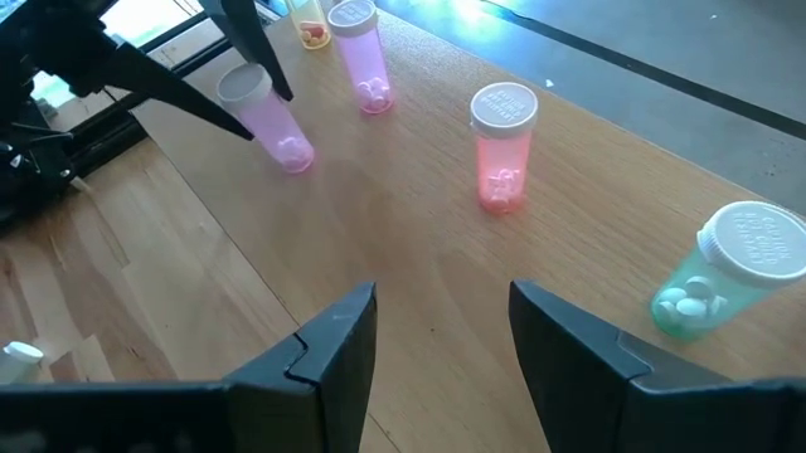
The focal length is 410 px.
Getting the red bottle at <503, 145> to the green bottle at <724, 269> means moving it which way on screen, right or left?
right
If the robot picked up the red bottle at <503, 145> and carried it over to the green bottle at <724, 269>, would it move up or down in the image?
down
